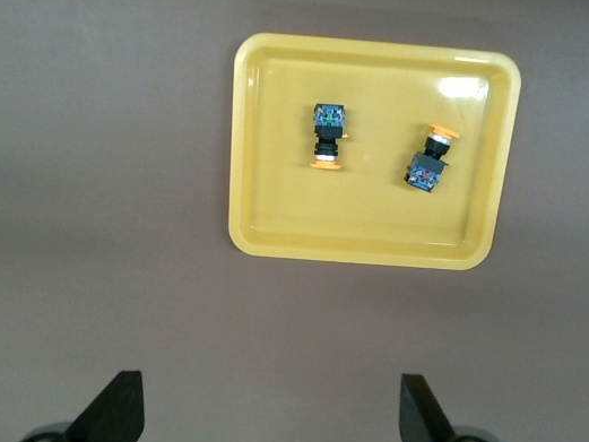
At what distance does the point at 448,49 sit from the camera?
19.72 inches

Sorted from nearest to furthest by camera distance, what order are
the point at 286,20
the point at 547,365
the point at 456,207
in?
1. the point at 286,20
2. the point at 456,207
3. the point at 547,365

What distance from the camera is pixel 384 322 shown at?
1.977 ft

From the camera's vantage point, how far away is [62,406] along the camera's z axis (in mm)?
646

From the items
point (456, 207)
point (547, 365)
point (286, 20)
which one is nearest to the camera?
point (286, 20)

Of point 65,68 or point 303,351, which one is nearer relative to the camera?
point 65,68

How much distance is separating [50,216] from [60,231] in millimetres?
23

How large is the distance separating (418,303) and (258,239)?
237 mm

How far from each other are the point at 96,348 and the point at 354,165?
442mm

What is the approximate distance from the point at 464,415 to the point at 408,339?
0.502ft

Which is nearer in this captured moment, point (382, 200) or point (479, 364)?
point (382, 200)

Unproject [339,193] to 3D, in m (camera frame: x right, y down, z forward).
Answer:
(0.059, -0.035, 0.566)

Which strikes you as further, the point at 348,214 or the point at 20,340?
the point at 20,340

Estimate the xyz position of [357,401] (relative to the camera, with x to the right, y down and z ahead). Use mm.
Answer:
(93, 264, 632)

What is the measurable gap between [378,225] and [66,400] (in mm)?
520

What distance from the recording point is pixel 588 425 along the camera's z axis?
63.3cm

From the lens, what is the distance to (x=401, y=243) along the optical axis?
578 mm

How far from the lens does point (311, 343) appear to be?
24.12 inches

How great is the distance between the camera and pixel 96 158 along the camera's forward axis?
1.841ft

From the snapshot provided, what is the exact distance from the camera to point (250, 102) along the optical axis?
1.756 feet

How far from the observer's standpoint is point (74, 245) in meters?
0.589

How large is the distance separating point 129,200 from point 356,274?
0.314 metres

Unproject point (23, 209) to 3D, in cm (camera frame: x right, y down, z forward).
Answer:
(-35.6, -1.5, 57.8)
